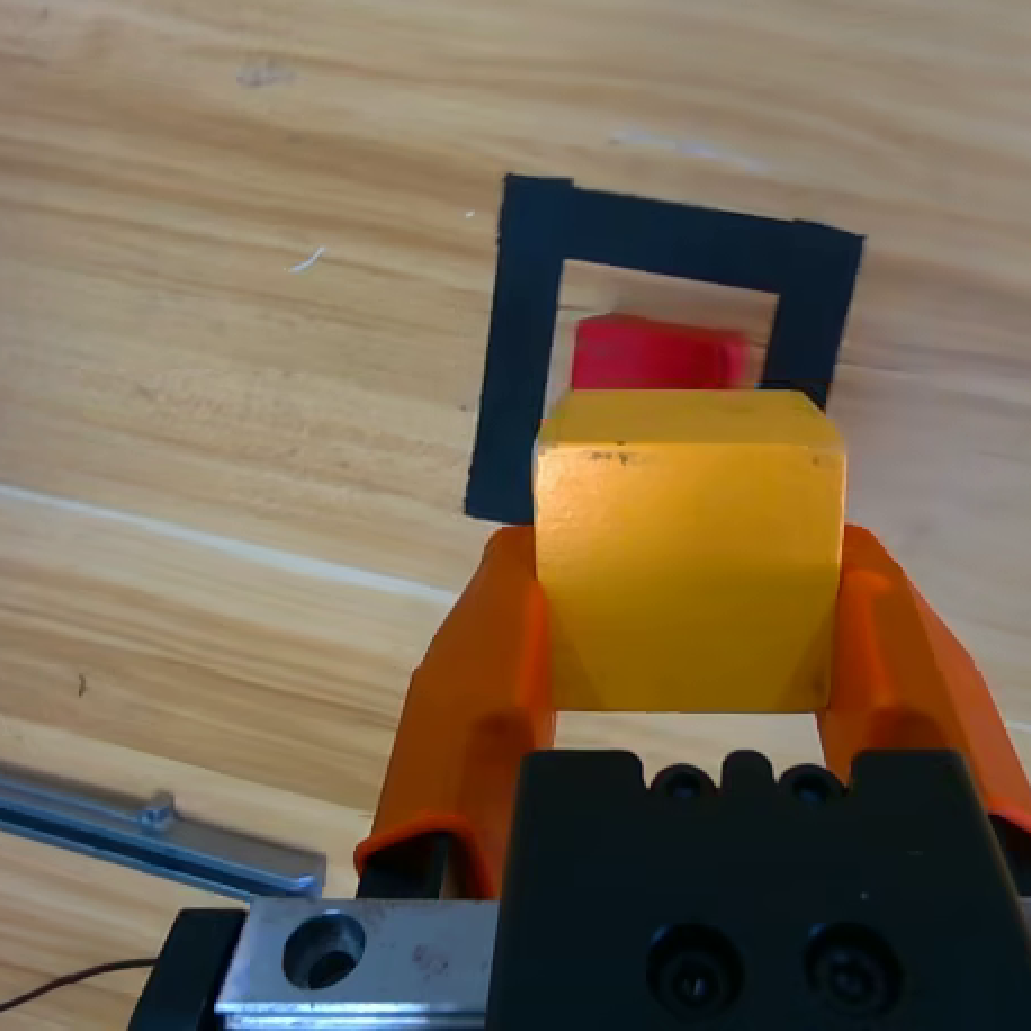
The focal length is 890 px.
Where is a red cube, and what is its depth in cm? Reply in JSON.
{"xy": [658, 356], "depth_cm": 24.4}
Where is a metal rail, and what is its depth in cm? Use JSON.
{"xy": [118, 825], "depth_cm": 31.9}
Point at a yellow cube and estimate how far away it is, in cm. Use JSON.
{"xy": [692, 545], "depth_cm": 12.4}
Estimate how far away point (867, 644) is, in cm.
11.2
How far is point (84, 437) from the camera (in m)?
0.29
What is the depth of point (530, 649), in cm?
11.3
